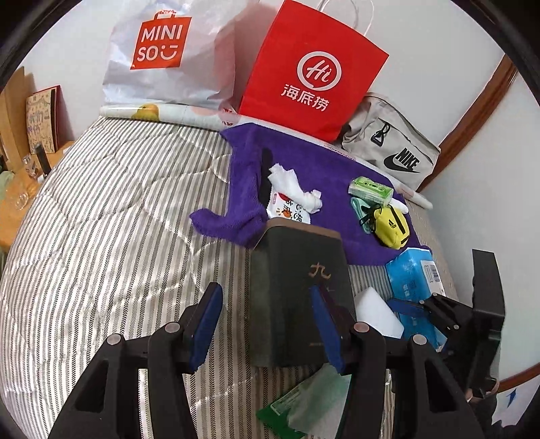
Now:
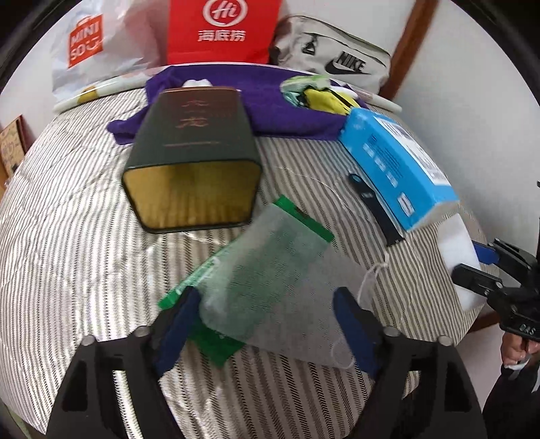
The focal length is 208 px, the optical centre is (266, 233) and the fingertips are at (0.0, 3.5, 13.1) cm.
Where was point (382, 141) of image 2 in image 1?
[419, 289]
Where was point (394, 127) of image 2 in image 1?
[430, 270]
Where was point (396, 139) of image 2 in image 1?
[429, 289]
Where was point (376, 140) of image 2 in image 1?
[415, 286]
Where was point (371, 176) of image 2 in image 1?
[399, 307]
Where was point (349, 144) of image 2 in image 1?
[392, 275]
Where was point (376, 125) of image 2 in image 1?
[420, 271]
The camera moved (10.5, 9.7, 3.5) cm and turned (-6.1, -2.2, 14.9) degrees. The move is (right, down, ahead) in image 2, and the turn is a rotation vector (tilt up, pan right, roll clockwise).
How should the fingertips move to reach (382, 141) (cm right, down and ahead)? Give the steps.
Same point in image 1: (419, 289)
Lens distortion: too large to triangulate
Depth ≈ 18.2 cm
Right of the camera ≈ 12.5 cm
Down from the camera ≈ -10.0 cm
Offset = (right, down, depth) - fingertips = (12.5, -10.0, 18.2) - (0.0, 3.5, 13.1) = (12.5, -13.5, 5.1) cm
Between the fingers? no
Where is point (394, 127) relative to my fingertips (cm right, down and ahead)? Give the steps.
Same point in image 1: (430, 270)
Lens distortion: too large to triangulate
Depth ≈ 20.1 cm
Right of the camera ≈ 16.2 cm
Down from the camera ≈ -13.5 cm
Offset = (right, down, depth) - fingertips = (16.2, -13.5, 20.1) - (0.0, 3.5, 13.1) = (16.2, -17.0, 7.0) cm
Between the fingers? no
